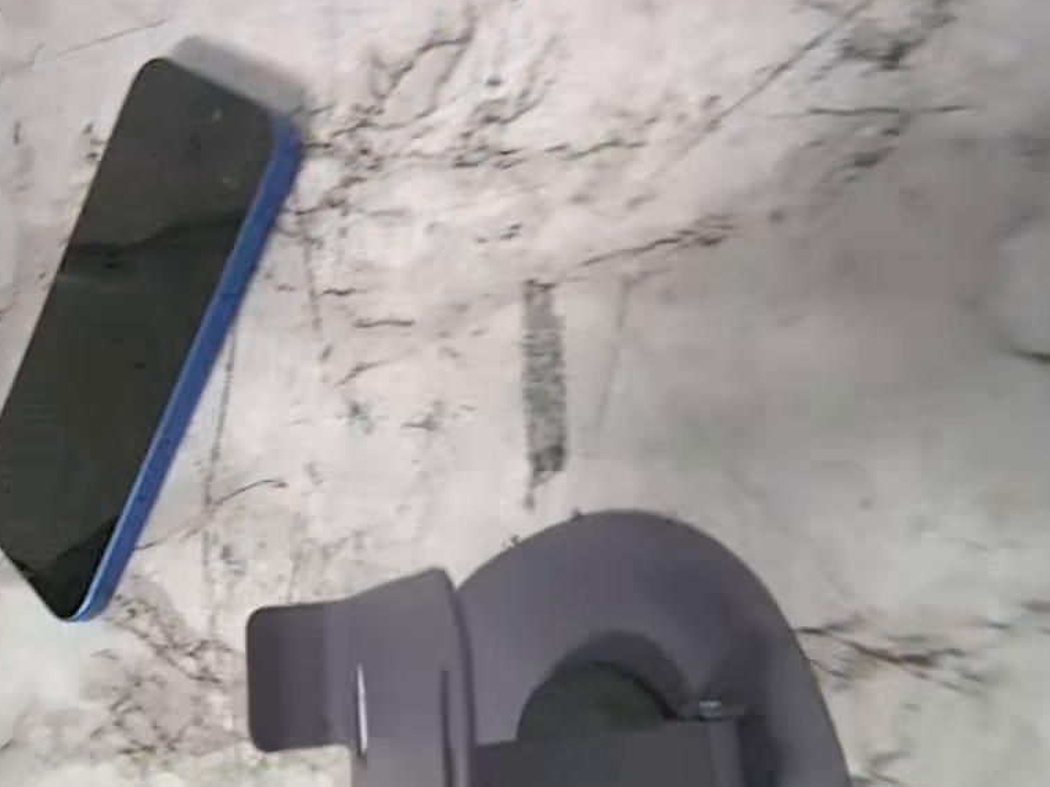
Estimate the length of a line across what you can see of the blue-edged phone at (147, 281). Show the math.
Real size ≈ 14.5 cm
Opposite edges: (23, 571), (229, 90)
Size in the image = sqrt((229 - 23)^2 + (571 - 90)^2) = 523 px
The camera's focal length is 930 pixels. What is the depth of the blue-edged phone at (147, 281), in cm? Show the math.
Depth = focal length * real size / size in the image = 930 * 14.5 / 523 = 25.8 cm
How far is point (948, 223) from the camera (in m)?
0.161
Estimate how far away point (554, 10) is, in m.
0.214
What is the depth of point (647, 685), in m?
0.174
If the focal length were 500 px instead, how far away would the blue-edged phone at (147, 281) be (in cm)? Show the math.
Depth = focal length * real size / size in the image = 500 * 14.5 / 523 = 13.9 cm
